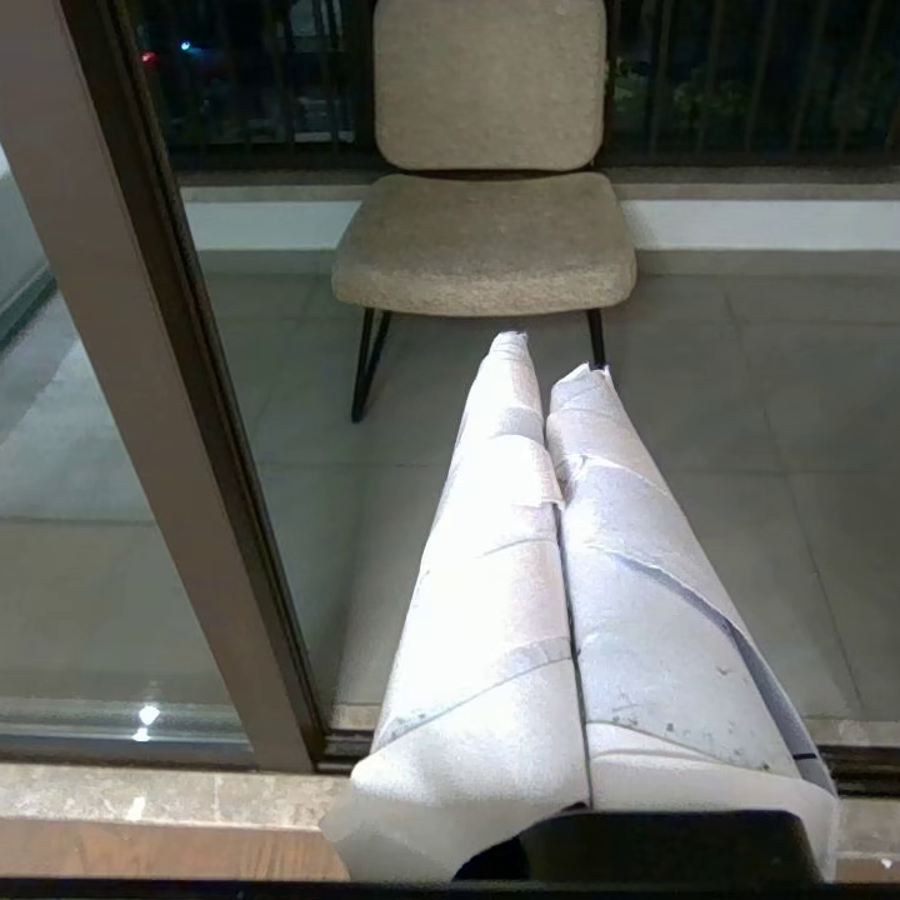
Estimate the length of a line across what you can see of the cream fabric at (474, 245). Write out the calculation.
Physical size ≈ 62.6 cm
Edge pixels: (339, 246), (631, 244)
Size in the image = sqrt((631 - 339)^2 + (246 - 244)^2) = 292 px
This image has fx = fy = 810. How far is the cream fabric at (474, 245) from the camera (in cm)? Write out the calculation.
Distance = focal length * physical size / size in the image = 810 * 62.6 / 292 = 173.7 cm
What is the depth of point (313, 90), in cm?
224.3
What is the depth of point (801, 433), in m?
1.853
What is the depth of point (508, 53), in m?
1.883
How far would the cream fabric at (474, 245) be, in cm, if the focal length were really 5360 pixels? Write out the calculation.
Distance = focal length * physical size / size in the image = 5360 * 62.6 / 292 = 1149.1 cm
